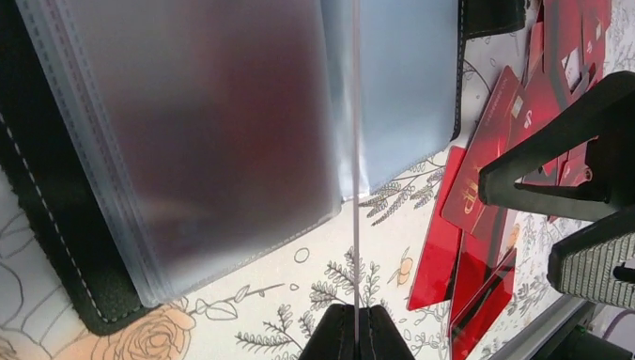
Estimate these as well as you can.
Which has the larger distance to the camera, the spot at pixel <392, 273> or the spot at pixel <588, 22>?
the spot at pixel <588, 22>
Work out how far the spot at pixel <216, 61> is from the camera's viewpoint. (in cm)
about 9.4 centimetres
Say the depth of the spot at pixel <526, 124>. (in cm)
about 23.3 centimetres
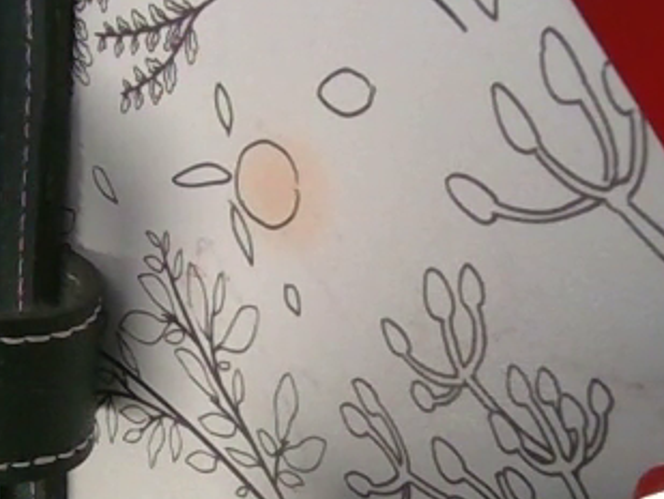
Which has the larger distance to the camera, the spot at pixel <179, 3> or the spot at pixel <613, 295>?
the spot at pixel <179, 3>
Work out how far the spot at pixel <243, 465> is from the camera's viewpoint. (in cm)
about 10.4 centimetres
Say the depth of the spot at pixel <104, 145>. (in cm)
about 11.0 centimetres
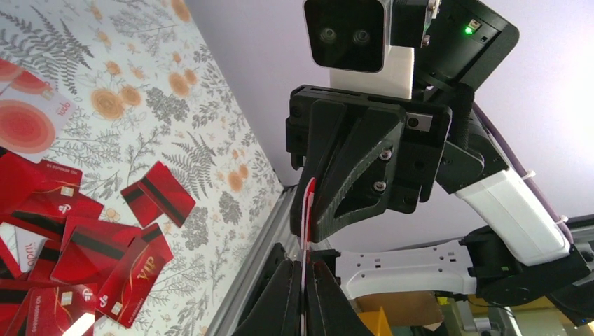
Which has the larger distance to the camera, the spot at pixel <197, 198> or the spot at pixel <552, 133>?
the spot at pixel <552, 133>
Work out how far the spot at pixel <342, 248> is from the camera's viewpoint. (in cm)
about 86.5 centimetres
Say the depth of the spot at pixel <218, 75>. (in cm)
about 62.1 centimetres
